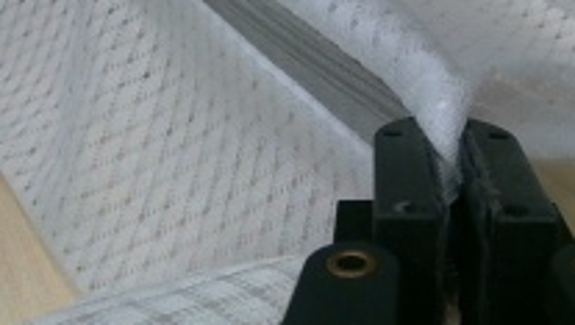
Could you figure out which of point (245, 245) and point (215, 59) is farther away? -> point (215, 59)
How much is the distance from point (315, 93) to point (568, 120)? No need to be exact. -> ~3 in
camera to point (315, 93) distance pls
No need to be exact. -> ~6 in
How much further from the camera does point (104, 70) appear to be than point (123, 237)? No need to be exact. -> ~1 in
What's the straight distance from point (215, 59) over to point (245, 245)? No need to be exact. -> ~2 in
